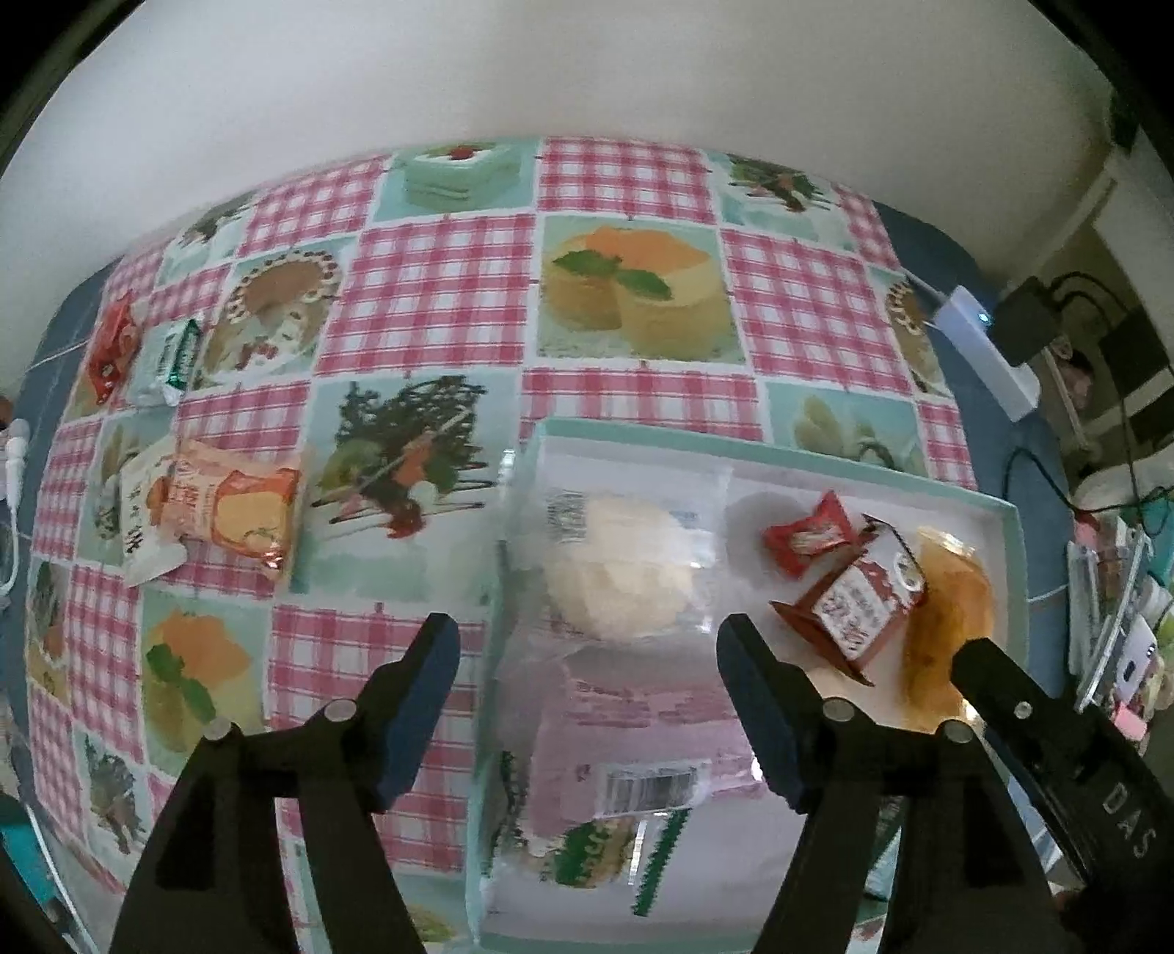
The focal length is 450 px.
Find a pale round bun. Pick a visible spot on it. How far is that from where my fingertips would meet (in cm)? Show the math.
Where the fingertips would meet: at (584, 621), depth ≈ 13.1 cm
Pale round bun: at (624, 566), depth ≈ 14.5 cm
Forward = object depth - fingertip depth = 14.5 - 13.1 = 1.4 cm
Right of the fingertips ≈ 1.3 cm
Down from the fingertips ≈ -1.5 cm
Total distance = sqrt(forward^2 + right^2 + down^2) = sqrt(1.4^2 + 1.3^2 + (-1.5)^2) = 2.4 cm
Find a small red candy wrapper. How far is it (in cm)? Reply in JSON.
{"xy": [808, 533], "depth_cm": 18.2}
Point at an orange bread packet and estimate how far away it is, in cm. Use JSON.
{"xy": [235, 507], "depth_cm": 15.7}
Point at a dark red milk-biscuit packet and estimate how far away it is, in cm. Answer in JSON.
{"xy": [859, 602], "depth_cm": 16.3}
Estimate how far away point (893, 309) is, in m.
0.249
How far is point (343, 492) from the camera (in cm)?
19.4
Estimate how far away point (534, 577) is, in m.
0.153
